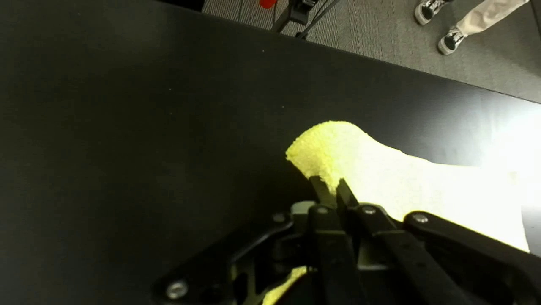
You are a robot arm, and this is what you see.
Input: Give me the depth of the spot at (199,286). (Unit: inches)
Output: approx. 3.4 in
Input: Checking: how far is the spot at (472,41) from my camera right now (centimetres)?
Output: approx. 185.1 cm
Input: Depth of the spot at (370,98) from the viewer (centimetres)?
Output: approx. 29.1 cm
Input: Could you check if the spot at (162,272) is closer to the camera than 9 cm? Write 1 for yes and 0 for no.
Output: 0
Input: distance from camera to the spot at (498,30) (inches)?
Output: approx. 78.8 in
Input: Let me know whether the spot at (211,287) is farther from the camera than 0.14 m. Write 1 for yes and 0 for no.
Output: 0
